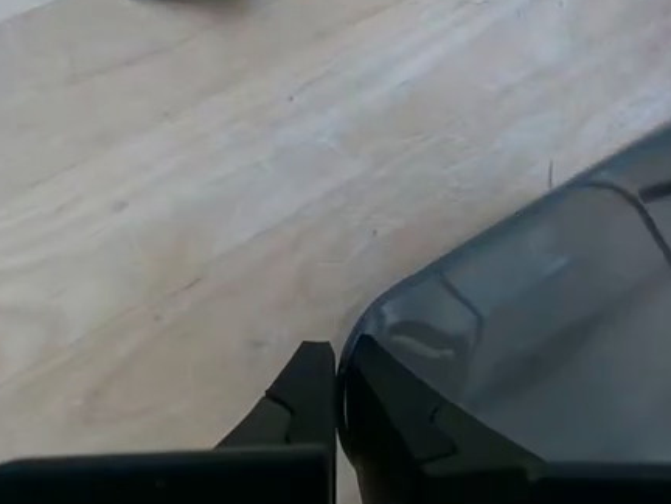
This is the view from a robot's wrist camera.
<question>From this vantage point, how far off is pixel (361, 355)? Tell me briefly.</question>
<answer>Depth: 9.5 cm.</answer>
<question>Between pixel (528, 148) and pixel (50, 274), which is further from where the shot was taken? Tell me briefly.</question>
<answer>I'd go with pixel (528, 148).</answer>
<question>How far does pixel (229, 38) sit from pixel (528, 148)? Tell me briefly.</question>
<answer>My estimate is 11.4 cm.</answer>
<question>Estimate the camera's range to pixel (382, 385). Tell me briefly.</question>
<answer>Depth: 8.1 cm.</answer>
